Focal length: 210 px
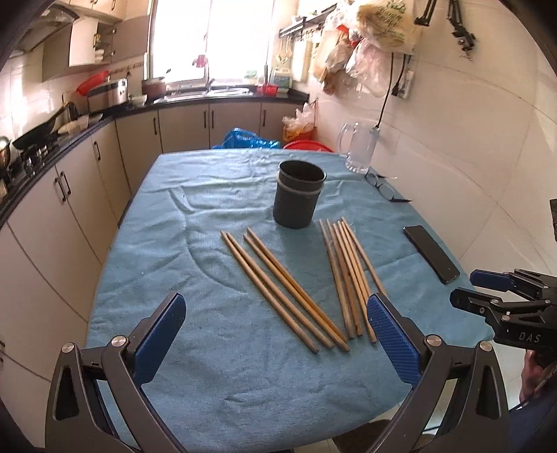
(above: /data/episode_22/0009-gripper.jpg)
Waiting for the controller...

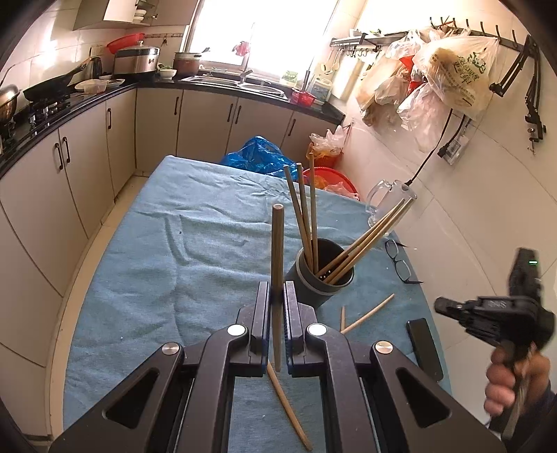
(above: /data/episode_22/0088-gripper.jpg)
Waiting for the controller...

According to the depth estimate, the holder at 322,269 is 30.4 centimeters from the camera.
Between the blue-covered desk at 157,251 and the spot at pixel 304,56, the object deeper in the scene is the spot at pixel 304,56.
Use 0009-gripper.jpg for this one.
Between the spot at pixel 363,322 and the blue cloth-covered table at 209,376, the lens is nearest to the blue cloth-covered table at 209,376.
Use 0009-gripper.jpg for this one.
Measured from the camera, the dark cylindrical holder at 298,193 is 33.1 centimeters away.
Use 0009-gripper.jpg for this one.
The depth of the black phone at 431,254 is 36.3 centimeters.
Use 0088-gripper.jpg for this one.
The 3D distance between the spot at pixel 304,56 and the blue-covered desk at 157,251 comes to 194.6 centimeters.
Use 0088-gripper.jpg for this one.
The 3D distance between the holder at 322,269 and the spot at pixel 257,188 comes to 29.3 centimeters.
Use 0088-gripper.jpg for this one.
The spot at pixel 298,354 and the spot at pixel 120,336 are 26.6 centimeters apart.
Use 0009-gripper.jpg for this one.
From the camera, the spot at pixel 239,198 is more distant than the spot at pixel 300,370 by 23.7 centimeters.
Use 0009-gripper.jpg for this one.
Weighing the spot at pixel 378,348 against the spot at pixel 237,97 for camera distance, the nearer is the spot at pixel 378,348.
